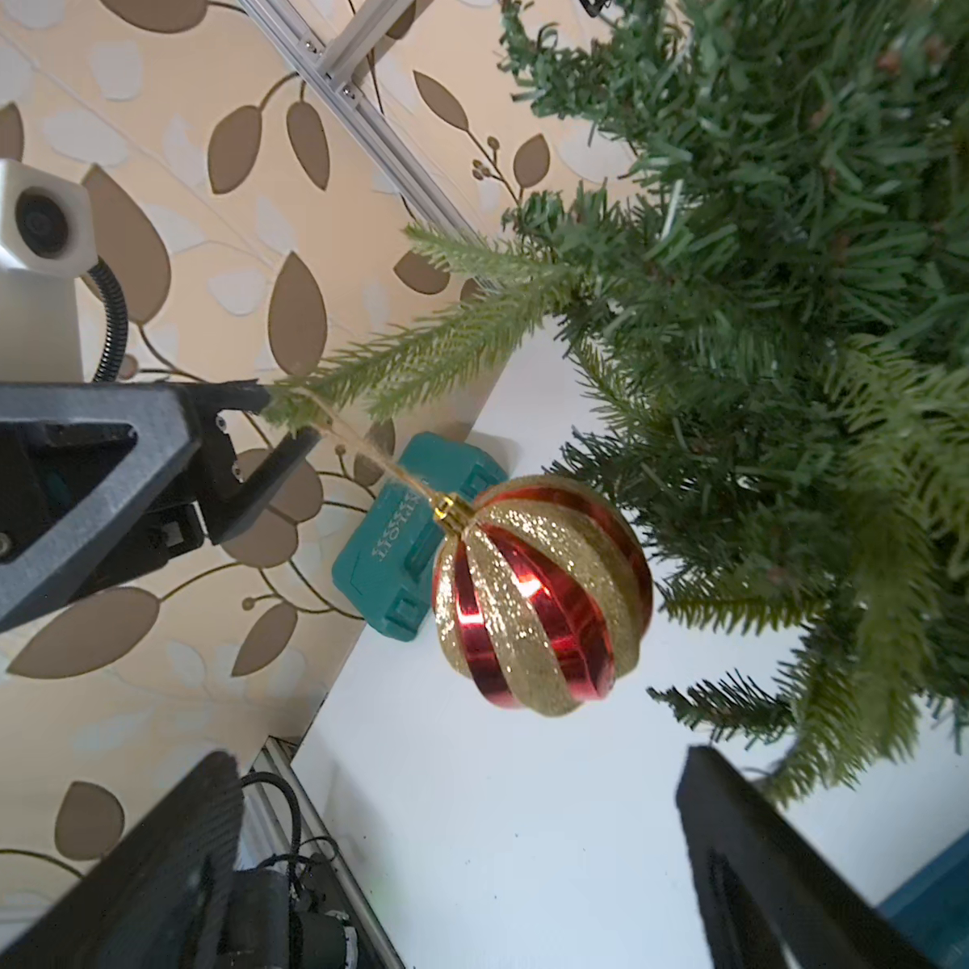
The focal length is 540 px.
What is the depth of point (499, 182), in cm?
72.3
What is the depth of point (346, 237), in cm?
76.5
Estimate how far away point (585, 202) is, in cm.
15.4
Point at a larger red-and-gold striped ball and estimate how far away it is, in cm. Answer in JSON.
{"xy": [540, 570], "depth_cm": 16.8}
